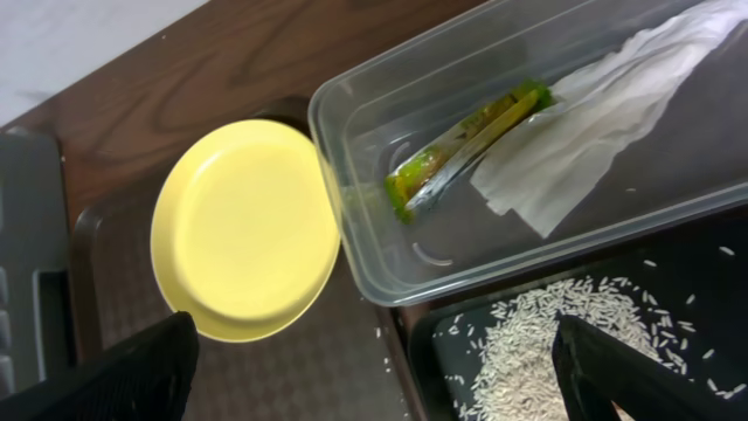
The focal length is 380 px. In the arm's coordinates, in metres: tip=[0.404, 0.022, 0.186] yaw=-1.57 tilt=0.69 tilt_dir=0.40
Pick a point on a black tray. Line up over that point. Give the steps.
Black tray: pixel (697, 270)
Going straight down, the gripper lands at: (454, 307)
Error right in the image ≈ 0.149 m
Error up in the image ≈ 0.025 m
Image right, in the arm's axes = (cos(yaw), sin(yaw)) = (cos(-1.57), sin(-1.57)) = (0.001, -1.000)
Image up, in the arm's axes = (-sin(yaw), cos(yaw)) = (1.000, 0.001)
Move = error right · image right + error up · image up = 0.149 · (0.001, -1.000) + 0.025 · (1.000, 0.001) = (0.025, -0.149) m
New position = tip + move = (0.404, 0.022) + (0.025, -0.149) = (0.429, -0.127) m
Length of the move = √(0.025² + (-0.149)²) = 0.151 m
Lined up already (within 0.02 m)? 0.151 ≥ 0.02, so no
